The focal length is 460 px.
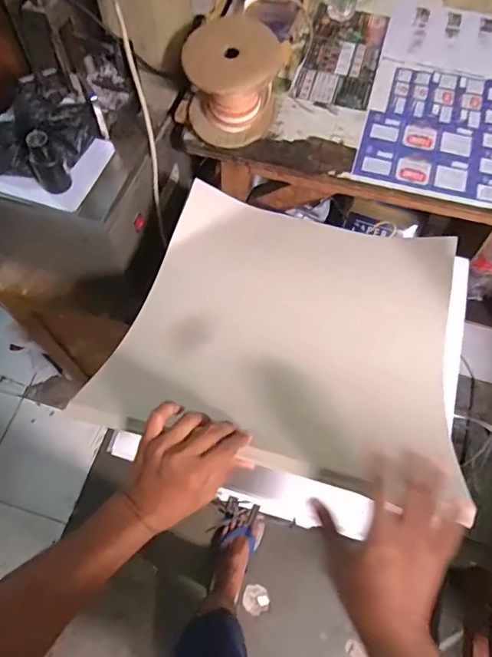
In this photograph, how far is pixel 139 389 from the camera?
616 mm

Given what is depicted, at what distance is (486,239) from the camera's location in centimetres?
112.0

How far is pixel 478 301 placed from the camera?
143.1cm

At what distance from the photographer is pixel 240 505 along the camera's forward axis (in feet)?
4.18

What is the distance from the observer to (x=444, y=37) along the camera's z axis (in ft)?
2.97

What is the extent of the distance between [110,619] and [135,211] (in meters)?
1.11

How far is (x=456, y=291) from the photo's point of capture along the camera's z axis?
73.2cm

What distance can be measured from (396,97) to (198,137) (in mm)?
368

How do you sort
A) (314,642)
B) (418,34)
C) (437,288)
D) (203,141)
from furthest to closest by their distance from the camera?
(314,642) > (418,34) > (203,141) > (437,288)

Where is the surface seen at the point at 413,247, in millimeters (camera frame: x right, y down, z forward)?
(263, -127, 728)

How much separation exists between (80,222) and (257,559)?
3.490ft

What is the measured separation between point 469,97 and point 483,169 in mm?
172

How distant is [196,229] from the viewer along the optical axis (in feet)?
2.38

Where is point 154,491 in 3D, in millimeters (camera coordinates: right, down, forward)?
(-88, 157, 447)

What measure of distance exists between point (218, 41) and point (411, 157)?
358 mm

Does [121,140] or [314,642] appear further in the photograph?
[314,642]

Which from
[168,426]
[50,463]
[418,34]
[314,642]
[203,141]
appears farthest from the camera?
[50,463]

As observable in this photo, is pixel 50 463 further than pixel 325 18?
Yes

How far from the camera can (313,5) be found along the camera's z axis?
0.93 metres

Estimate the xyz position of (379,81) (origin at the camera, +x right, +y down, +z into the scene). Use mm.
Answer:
(247, -455, 857)

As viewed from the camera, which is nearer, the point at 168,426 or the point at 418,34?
the point at 168,426

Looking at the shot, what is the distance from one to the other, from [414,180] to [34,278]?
721 millimetres

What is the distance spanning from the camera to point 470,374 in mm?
1513
